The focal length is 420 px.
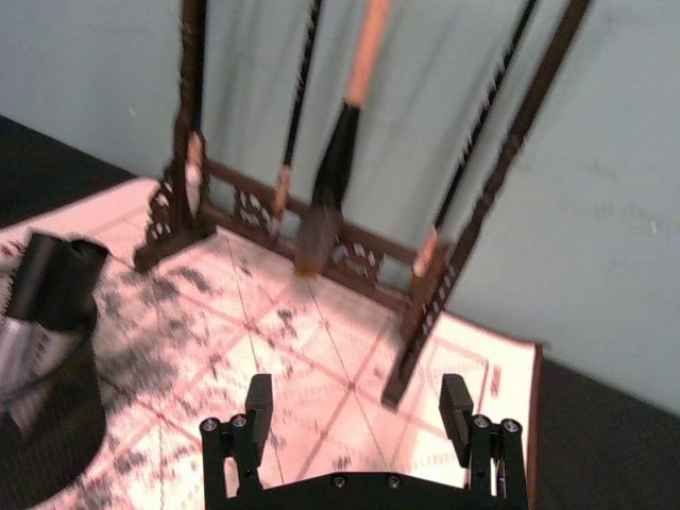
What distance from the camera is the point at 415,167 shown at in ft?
1.287

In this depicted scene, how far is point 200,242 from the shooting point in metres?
0.410

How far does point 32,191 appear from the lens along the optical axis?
0.452 m

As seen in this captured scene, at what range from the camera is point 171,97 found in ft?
1.543

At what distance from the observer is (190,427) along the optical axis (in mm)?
279

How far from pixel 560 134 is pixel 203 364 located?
338 millimetres

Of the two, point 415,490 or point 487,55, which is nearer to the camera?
point 415,490

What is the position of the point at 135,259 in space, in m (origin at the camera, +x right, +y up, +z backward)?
(-0.184, -0.004, -0.372)

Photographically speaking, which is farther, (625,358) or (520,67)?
(625,358)

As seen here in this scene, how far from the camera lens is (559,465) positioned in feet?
1.066

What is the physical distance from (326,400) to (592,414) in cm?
24.7

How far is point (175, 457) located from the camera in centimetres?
26.2

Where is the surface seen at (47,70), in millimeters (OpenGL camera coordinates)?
(-363, 229, -510)

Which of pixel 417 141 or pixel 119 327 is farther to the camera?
pixel 417 141

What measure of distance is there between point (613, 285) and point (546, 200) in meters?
0.097

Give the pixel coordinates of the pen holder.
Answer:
[41, 425]

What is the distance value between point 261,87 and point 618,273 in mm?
380

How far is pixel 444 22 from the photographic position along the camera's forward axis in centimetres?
33.3
